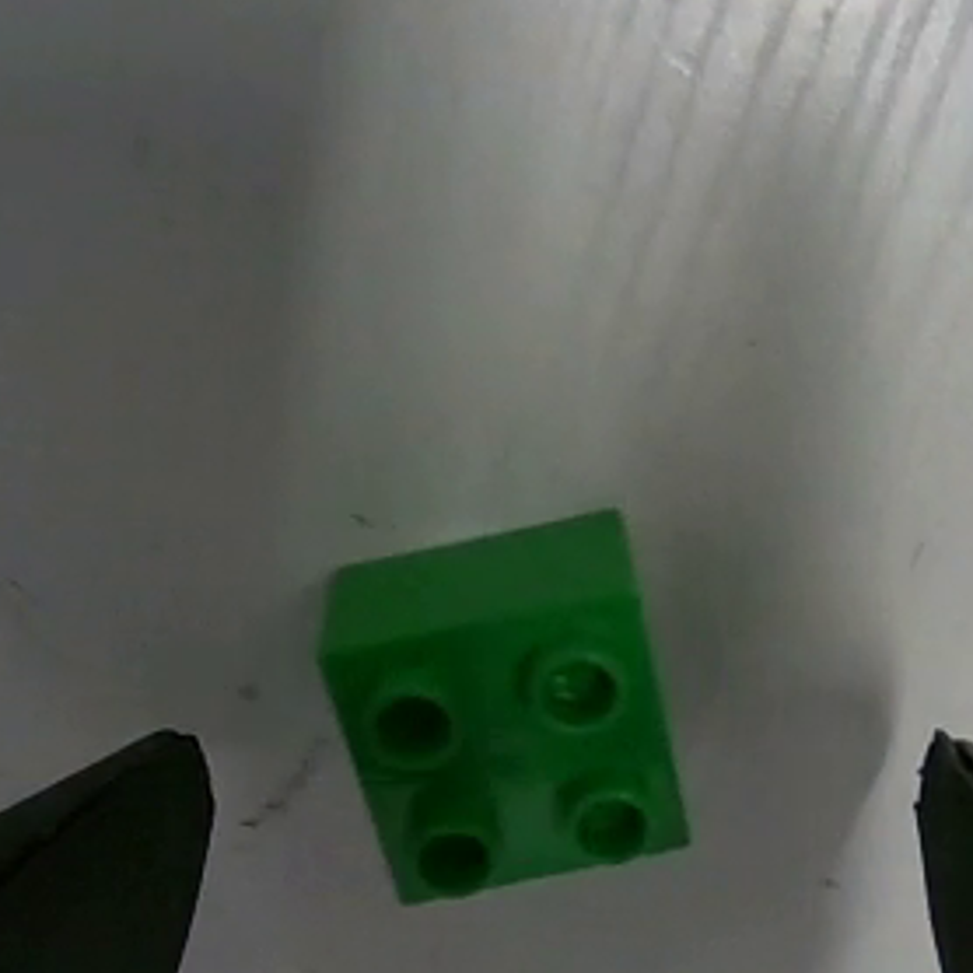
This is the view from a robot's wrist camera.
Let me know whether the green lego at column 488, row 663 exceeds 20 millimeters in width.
Yes
